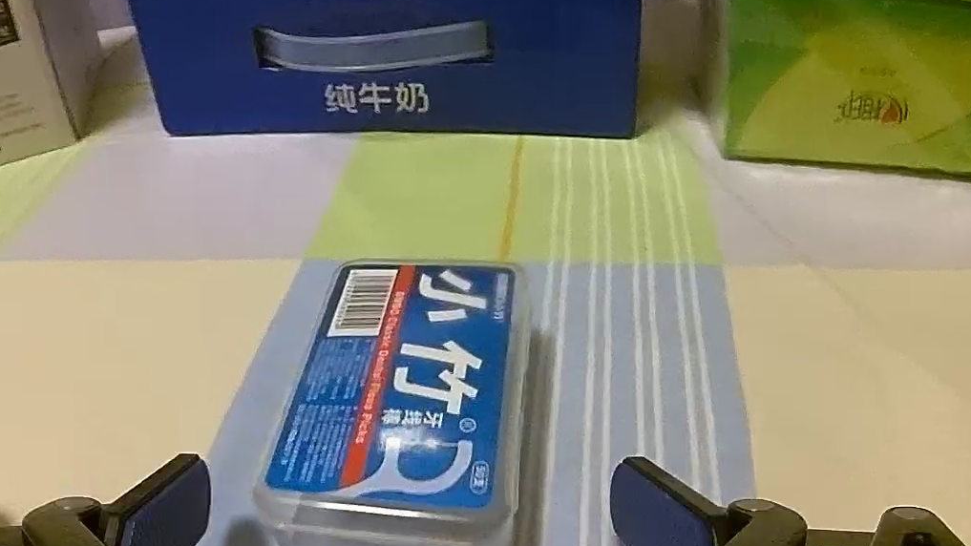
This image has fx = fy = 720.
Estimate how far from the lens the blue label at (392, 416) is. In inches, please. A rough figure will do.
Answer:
6
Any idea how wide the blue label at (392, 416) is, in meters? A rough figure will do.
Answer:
0.05
